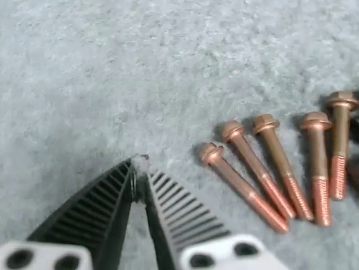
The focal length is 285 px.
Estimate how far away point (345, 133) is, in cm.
18.9
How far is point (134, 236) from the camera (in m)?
0.200
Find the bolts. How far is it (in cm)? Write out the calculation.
Pixel: (282, 167)
Edges: (262, 115), (300, 218)
Apparent size = √((300 − 262)² + (218 − 115)²) = 110 px
Physical size ≈ 7.1 cm
Distance from the camera = focal length × physical size ÷ apparent size = 285 × 7.1 ÷ 110 = 18.4 cm
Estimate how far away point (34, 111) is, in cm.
29.2
